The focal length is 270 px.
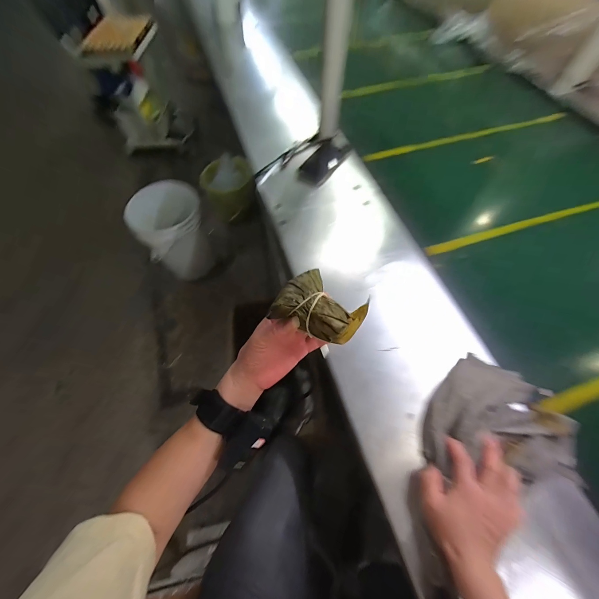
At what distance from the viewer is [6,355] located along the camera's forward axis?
981 mm

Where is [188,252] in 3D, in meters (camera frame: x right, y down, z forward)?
(-0.507, -0.210, 1.208)

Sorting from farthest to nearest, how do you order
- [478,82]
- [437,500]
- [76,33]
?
[76,33]
[478,82]
[437,500]

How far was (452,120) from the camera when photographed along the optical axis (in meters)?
1.108

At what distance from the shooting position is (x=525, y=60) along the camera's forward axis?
3.036 ft

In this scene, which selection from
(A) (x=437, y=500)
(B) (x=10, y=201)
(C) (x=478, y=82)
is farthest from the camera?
(C) (x=478, y=82)

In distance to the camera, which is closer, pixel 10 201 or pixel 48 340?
pixel 10 201

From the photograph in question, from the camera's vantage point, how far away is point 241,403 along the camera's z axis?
0.329 meters

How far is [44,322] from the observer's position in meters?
1.034

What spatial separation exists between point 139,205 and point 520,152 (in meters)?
1.514

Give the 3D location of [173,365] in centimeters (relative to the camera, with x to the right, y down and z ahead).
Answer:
(-55.0, 28.5, 115.3)

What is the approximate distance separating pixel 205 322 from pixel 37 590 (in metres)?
1.174

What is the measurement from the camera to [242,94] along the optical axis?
1371mm

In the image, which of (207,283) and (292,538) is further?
(207,283)

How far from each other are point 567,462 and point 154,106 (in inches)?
101.49

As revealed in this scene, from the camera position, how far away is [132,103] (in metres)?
1.737

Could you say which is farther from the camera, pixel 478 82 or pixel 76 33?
pixel 76 33

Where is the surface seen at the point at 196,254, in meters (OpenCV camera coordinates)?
(-0.489, -0.210, 1.256)

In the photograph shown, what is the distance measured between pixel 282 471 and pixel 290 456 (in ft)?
0.193

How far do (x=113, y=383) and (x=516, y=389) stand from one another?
4.355 ft

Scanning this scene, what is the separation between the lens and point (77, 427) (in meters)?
1.012

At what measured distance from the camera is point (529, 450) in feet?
1.210

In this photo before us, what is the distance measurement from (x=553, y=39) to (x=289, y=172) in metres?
0.958
